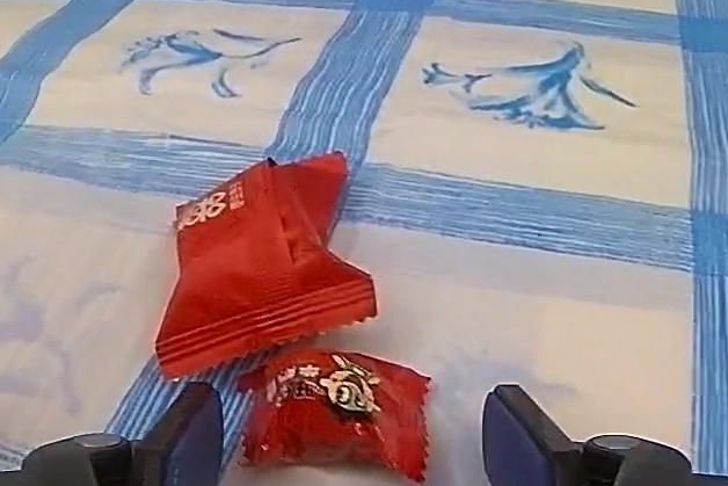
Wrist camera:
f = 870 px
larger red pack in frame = yes
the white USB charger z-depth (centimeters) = can't see any white USB charger
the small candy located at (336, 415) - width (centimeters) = 2.2
